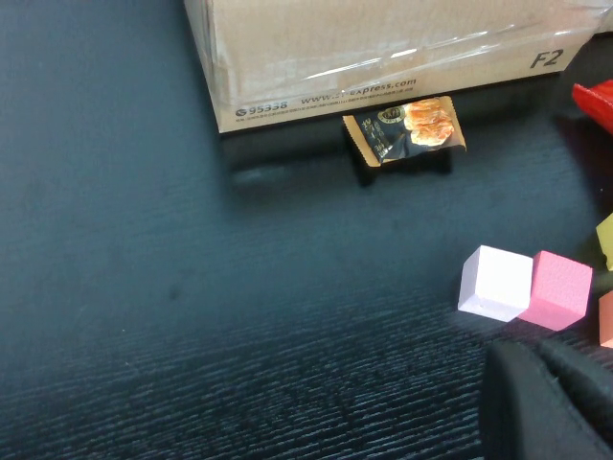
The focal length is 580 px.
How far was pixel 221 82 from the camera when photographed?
392 millimetres

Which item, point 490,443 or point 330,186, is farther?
point 330,186

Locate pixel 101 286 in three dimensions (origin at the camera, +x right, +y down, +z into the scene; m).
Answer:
(-0.136, 0.033, 0.391)

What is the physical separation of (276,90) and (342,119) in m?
0.07

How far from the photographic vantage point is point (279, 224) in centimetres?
42.2

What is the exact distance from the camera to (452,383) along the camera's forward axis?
0.38 meters

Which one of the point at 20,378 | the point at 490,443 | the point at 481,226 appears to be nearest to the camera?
the point at 490,443

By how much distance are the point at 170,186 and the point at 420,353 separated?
21.6 cm

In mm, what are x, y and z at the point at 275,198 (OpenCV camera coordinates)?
(-21, -29, 432)

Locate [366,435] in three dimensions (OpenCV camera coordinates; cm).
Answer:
(4.0, 12.4, 36.4)

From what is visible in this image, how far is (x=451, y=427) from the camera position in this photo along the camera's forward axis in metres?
0.37

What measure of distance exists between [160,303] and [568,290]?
270mm

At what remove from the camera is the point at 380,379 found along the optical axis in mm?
380

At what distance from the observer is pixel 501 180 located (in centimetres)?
45.7

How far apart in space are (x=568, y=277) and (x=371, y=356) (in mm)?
141

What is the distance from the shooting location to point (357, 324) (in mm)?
395

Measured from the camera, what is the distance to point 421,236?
1.408ft

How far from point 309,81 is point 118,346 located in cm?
22.4

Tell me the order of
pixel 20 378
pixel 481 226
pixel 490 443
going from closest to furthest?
pixel 490 443, pixel 20 378, pixel 481 226

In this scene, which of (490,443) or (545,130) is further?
(545,130)

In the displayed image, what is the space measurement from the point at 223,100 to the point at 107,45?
141mm

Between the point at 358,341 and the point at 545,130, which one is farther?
the point at 545,130

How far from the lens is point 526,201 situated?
0.45 m
